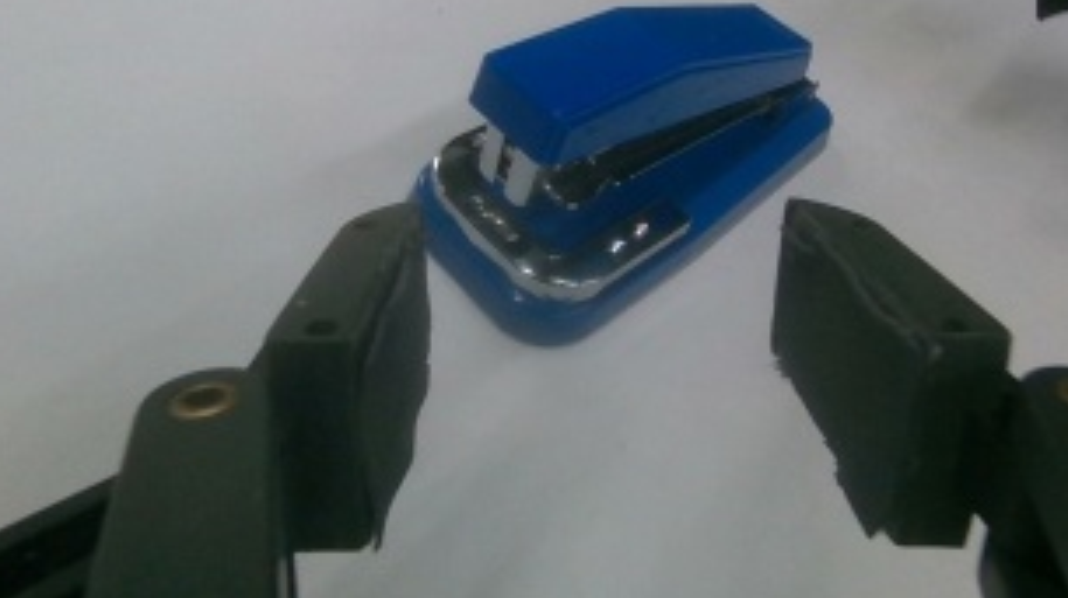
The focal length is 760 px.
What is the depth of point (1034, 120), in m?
0.280
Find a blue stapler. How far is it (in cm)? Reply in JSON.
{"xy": [649, 106], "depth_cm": 16.1}
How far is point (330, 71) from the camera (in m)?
0.222
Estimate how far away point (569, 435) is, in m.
0.159
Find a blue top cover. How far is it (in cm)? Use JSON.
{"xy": [593, 82], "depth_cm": 14.9}
